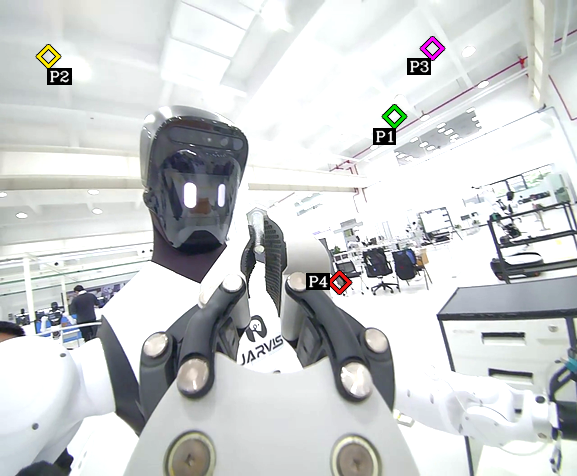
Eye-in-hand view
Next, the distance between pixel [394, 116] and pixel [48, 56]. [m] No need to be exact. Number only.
6.9

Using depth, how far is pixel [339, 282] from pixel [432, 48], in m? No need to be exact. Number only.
5.0

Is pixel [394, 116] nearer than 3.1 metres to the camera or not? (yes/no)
No.

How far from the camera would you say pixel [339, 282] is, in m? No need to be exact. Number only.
5.0

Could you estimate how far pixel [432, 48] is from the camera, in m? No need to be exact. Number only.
3.6

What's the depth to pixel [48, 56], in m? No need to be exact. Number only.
2.6

